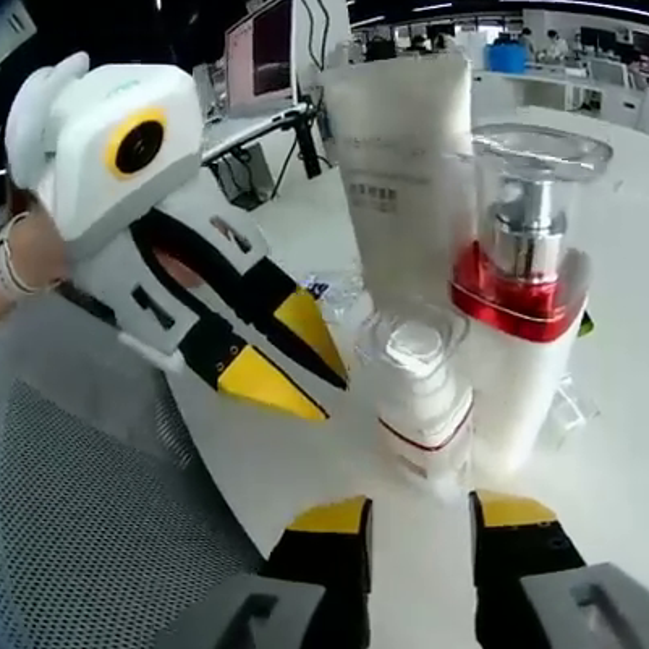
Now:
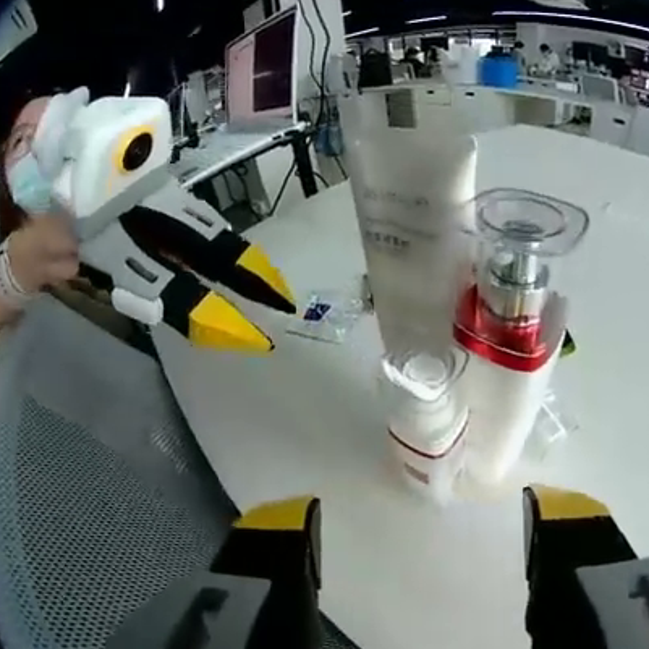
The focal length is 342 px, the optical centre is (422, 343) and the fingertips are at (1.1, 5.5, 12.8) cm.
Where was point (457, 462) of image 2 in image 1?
[460, 453]
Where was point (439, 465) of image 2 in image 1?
[437, 458]
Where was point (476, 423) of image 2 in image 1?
[482, 406]
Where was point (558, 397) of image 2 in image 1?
[575, 381]
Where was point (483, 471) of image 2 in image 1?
[491, 464]
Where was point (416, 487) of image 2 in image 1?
[415, 482]
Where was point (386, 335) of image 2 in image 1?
[379, 307]
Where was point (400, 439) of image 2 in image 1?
[392, 428]
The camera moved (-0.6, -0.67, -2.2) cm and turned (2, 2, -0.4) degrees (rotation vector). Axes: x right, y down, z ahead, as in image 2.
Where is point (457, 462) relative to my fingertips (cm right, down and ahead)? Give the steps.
Match in image 1: (460, 453)
Lens distortion: small
Corrected for the turn = (460, 453) rotated by (-2, -2, 0.4) degrees = (448, 466)
Shift in x = 448 − 457 = -9 px, too small to triangulate
Depth by eye ≈ 15.2 cm
Right of the camera ≈ 1.6 cm
Down from the camera ≈ 5.5 cm
From the fingertips = (right, down, depth) − fingertips = (1.6, 5.5, 15.2) − (1.1, 5.5, 12.8) = (0.5, 0.0, 2.4) cm
Is that point where the fingertips would close? no
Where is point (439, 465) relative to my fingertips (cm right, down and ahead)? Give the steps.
Match in image 1: (437, 458)
Lens distortion: small
Corrected for the turn = (437, 458) rotated by (-2, -2, 0.4) degrees = (424, 471)
Shift in x = 424 − 439 = -15 px
Pixels from centre = 424 − 422 = 2 px
Depth = (focal length × move right − pixels from centre × move ahead) / shift = (342 × (-0.6) − 2 × (-2.2)) / (-15) = (-205.2 − (-4.4)) / (-15) = -200.8 / (-15) = 13.4 cm
Right of the camera ≈ 0.7 cm
Down from the camera ≈ 5.0 cm
From the fingertips = (right, down, depth) − fingertips = (0.7, 5.0, 13.4) − (1.1, 5.5, 12.8) = (-0.4, -0.5, 0.6) cm
Is that point where the fingertips would close? maybe
